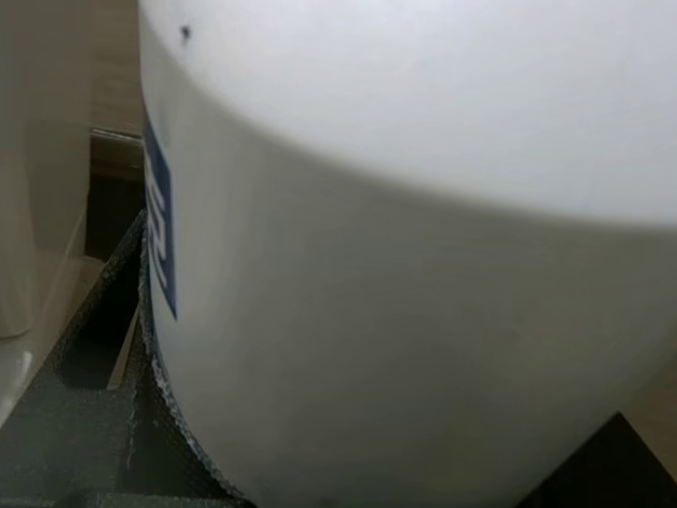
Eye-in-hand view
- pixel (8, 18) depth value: 8.3 in.
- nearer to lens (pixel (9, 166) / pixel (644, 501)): Pixel (644, 501).
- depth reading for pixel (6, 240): 10.1 in.
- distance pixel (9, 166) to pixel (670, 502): 10.0 in.
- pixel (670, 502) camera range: 3.2 in.
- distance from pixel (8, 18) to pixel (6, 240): 3.9 in.
